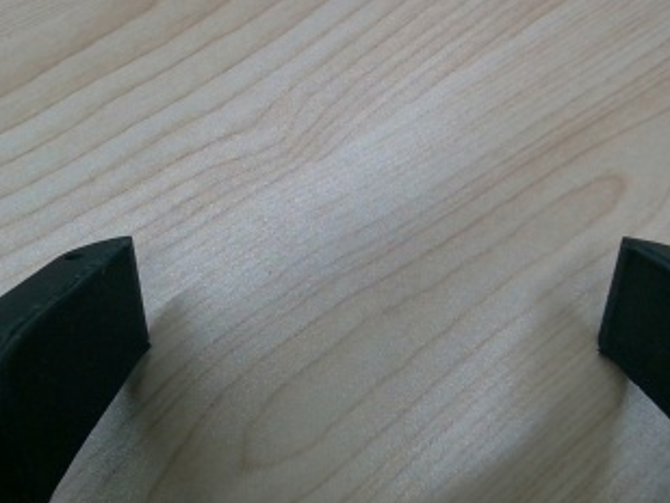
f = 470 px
Operator: Is pixel [569, 378] more distant from the camera than 5.4 inches? Write 1 for yes and 0 for no.
Robot: 0
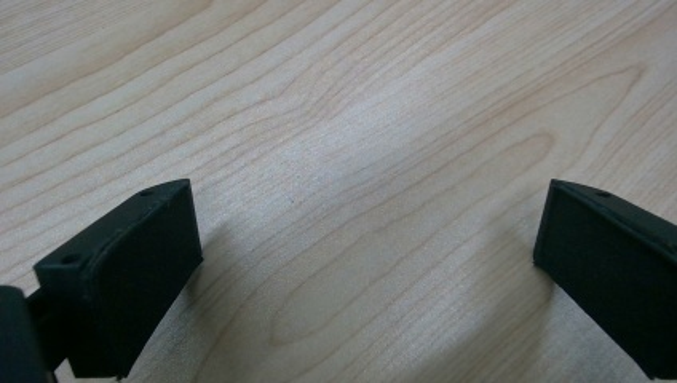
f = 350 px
Operator: Is pixel [669, 193] more distant from the camera than 2.1 inches? Write 1 for yes and 0 for no.
Robot: 1
